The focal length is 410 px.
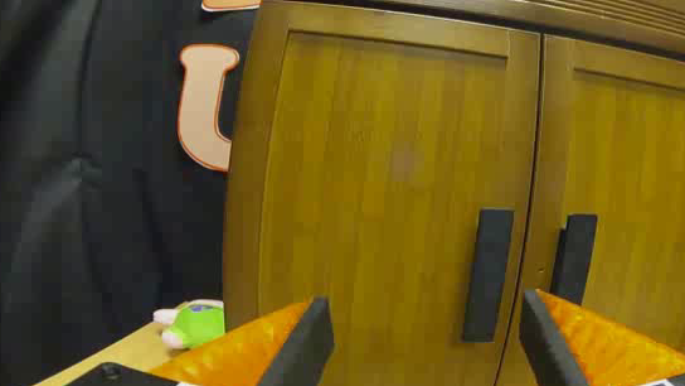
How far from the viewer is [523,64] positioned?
309mm

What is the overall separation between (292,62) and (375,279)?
0.221m

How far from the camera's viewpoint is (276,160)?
33.5 cm

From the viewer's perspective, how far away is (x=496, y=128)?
0.318 m

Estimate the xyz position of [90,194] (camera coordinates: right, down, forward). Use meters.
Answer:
(-0.595, 0.039, 0.816)

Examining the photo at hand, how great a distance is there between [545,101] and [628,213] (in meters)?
0.153

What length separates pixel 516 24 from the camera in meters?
0.311

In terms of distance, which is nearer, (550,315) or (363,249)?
(550,315)

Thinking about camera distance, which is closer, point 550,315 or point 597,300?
point 550,315

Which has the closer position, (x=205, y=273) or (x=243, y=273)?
(x=243, y=273)

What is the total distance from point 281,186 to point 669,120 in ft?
1.254

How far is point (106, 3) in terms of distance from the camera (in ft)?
2.514

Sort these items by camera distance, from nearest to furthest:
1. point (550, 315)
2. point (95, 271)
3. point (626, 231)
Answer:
point (550, 315) < point (626, 231) < point (95, 271)

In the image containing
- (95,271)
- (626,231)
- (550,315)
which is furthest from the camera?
(95,271)

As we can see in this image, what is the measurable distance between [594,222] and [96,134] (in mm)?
962

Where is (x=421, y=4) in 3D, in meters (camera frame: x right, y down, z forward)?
(0.065, -0.186, 0.312)

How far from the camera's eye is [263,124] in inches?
13.07

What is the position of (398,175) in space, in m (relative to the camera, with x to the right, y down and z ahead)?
(0.046, -0.016, 0.329)

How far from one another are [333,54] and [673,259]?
0.420 m

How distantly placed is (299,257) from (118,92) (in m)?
0.783

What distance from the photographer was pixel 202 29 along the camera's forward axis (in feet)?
2.731

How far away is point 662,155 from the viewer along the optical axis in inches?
12.03

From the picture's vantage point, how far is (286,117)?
1.086 ft
